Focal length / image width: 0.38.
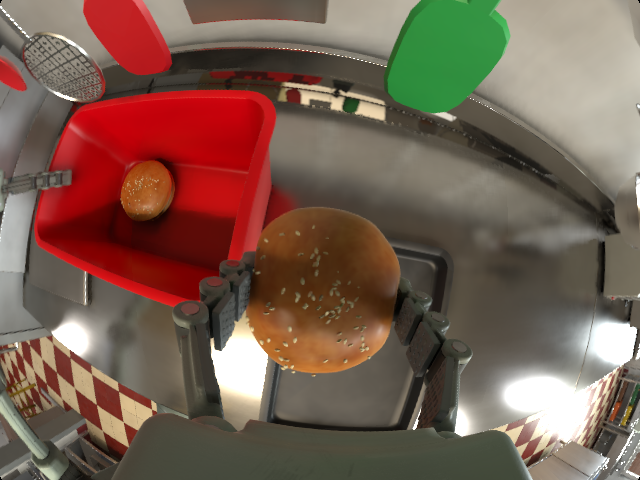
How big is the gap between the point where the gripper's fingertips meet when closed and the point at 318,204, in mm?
236

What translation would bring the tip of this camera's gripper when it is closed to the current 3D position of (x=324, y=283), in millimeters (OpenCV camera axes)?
(-2, -8, -27)

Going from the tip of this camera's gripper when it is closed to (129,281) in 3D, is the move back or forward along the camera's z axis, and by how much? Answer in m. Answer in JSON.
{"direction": "forward", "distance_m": 0.027}

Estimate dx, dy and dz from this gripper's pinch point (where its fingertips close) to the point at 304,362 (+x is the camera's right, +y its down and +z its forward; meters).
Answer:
(-0.013, 0.039, -0.023)

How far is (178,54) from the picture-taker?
0.292 m

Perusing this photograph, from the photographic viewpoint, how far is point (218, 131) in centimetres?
26.1

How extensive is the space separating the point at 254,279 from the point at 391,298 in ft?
0.252

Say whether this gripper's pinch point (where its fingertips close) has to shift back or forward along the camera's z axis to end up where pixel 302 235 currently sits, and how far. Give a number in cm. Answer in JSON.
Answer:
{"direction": "back", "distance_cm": 2.1}

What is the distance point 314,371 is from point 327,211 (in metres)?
0.095

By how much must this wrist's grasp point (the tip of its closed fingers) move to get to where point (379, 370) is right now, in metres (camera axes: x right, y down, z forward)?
(0.092, 0.179, 0.191)

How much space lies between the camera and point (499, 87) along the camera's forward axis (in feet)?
0.899

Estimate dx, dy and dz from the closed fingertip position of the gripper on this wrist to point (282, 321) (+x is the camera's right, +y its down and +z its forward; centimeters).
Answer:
(-2.3, 1.2, -2.9)

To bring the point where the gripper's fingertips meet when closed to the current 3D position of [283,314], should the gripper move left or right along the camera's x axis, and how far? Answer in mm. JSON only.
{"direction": "left", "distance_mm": 22}

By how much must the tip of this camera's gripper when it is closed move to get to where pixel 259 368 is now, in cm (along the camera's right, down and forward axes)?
(-9.9, 17.1, 18.4)

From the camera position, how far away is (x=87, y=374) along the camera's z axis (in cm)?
102.0

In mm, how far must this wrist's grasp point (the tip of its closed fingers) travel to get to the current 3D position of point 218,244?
258

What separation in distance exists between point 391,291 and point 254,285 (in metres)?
0.076

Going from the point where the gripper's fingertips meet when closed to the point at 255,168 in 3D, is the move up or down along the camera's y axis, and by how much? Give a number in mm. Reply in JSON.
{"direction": "up", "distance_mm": 91}

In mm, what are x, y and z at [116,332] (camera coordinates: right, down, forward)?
(-387, 176, 316)

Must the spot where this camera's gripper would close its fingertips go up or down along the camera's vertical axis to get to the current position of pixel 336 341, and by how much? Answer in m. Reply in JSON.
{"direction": "down", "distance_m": 0.023}
